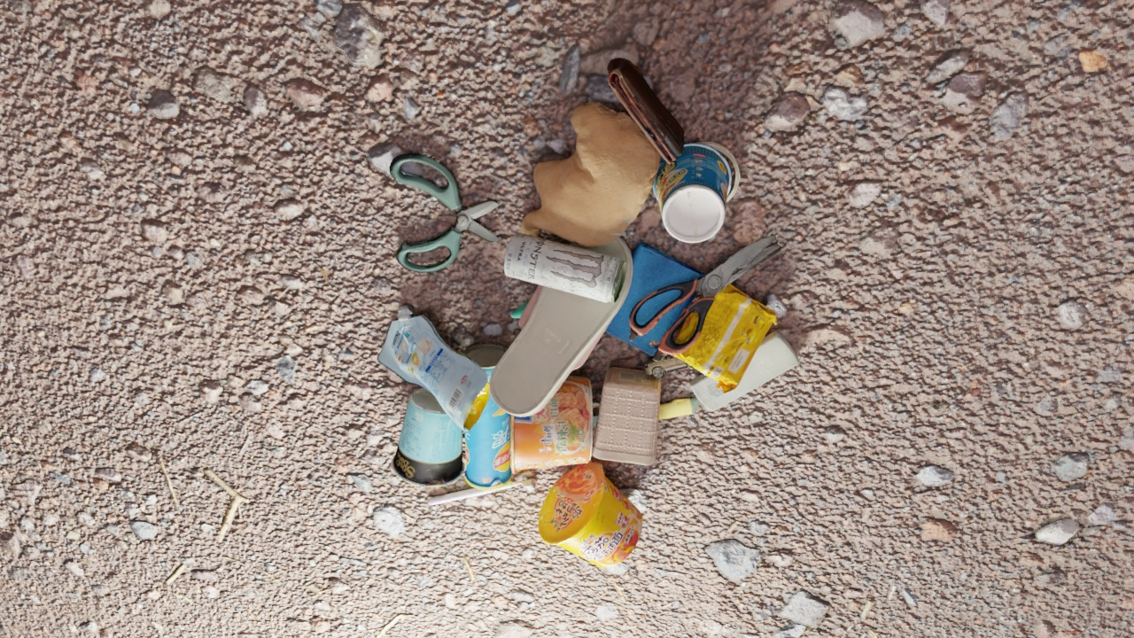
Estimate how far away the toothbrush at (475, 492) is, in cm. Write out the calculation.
Opposite edges: (427, 501), (534, 479)
Actual size across the view: about 17.7 cm
Apparent size = sqrt((534 - 427)^2 + (501 - 479)^2) = 109 px
Focal length: about 810 px
Distance from the camera = focal length * actual size / apparent size = 810 * 17.7 / 109 = 131.5 cm
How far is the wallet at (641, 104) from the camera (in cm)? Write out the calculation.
Opposite edges: (611, 60), (681, 155)
Actual size across the view: about 13.4 cm
Apparent size = sqrt((681 - 611)^2 + (155 - 60)^2) = 118 px
Distance from the camera = focal length * actual size / apparent size = 810 * 13.4 / 118 = 92.0 cm
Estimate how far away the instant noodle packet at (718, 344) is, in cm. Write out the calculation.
Opposite edges: (745, 293), (697, 370)
Actual size across the view: about 12.0 cm
Apparent size = sqrt((745 - 697)^2 + (370 - 293)^2) = 91 px
Distance from the camera = focal length * actual size / apparent size = 810 * 12.0 / 91 = 106.8 cm
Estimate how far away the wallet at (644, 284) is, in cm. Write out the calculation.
Opposite edges: (672, 257), (627, 343)
Actual size across the view: about 13.0 cm
Apparent size = sqrt((672 - 627)^2 + (343 - 257)^2) = 97 px
Distance from the camera = focal length * actual size / apparent size = 810 * 13.0 / 97 = 108.6 cm
